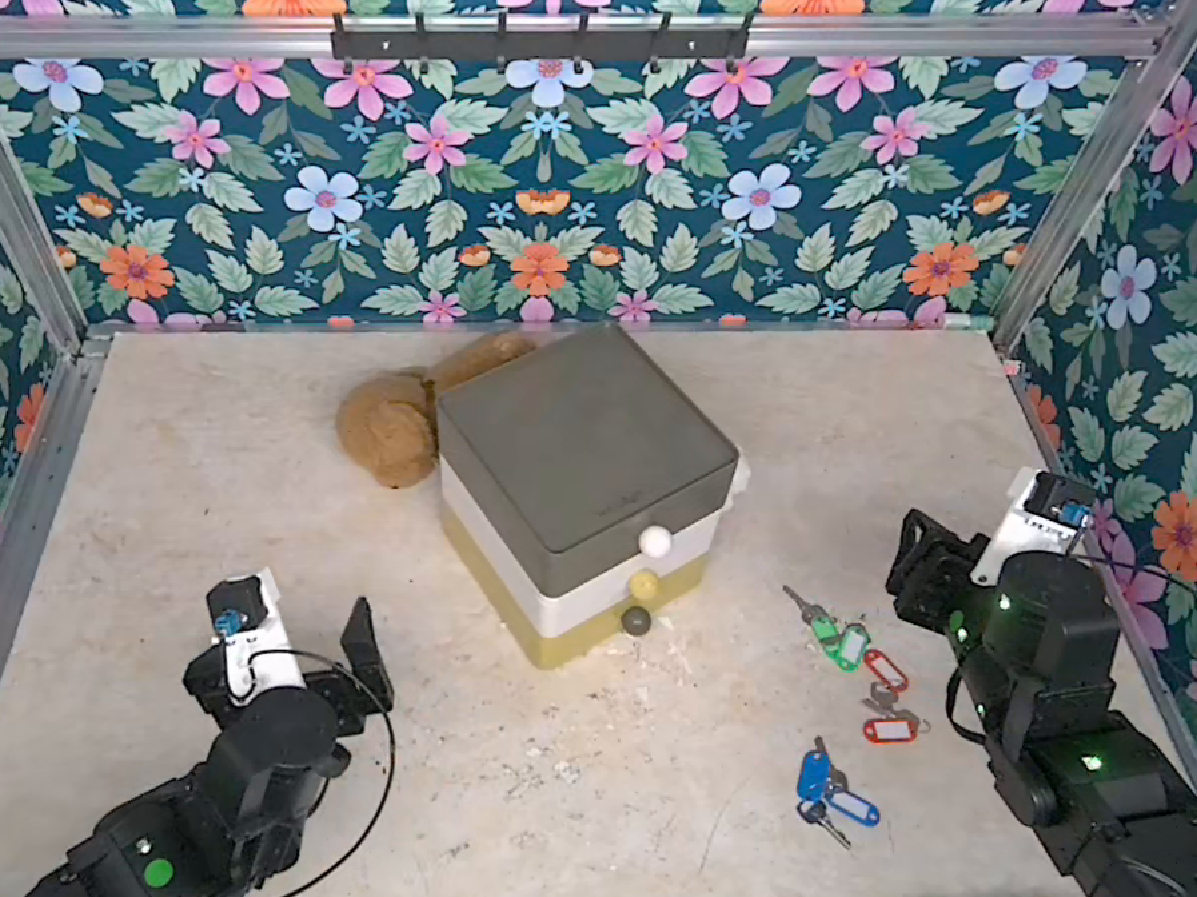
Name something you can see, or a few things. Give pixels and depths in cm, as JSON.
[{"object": "yellow bottom drawer", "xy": [559, 652], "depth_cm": 93.4}, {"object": "brown plush teddy bear", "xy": [388, 418], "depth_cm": 99.3}]
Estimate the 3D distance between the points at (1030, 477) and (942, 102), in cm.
52.0
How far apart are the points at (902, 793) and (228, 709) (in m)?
0.597
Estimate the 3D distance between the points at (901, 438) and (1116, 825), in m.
0.642
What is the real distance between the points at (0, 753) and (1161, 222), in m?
1.251
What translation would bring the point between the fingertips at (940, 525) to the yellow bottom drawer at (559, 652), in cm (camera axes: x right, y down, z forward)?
-29.9, 13.7, 14.0
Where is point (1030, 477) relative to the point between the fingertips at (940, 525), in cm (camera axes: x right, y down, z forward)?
1.2, -4.6, -11.1
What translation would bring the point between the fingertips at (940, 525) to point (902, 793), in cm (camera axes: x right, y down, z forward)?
0.3, 24.8, 7.8
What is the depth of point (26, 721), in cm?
91.7
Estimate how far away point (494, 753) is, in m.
0.895
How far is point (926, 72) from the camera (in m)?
1.001
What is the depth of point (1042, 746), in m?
0.580
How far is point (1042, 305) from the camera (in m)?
1.195
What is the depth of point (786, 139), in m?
1.073
